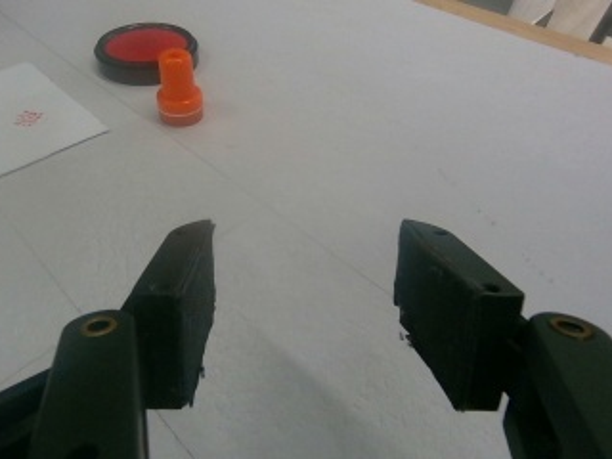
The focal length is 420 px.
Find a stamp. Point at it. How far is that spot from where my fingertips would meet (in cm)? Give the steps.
Where the fingertips would meet: pixel (301, 253), depth ≈ 11.2 cm
Stamp: pixel (178, 88), depth ≈ 22.7 cm
Ahead = object depth - fingertip depth = 22.7 - 11.2 = 11.5 cm
Right of the fingertips ≈ -5.8 cm
Down from the fingertips ≈ -8.3 cm
Straight-line distance = sqrt(ahead^2 + right^2 + down^2) = sqrt(11.5^2 + (-5.8)^2 + (-8.3)^2) = 15.3 cm
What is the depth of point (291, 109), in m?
0.257
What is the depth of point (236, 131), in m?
0.241
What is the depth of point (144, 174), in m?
0.212
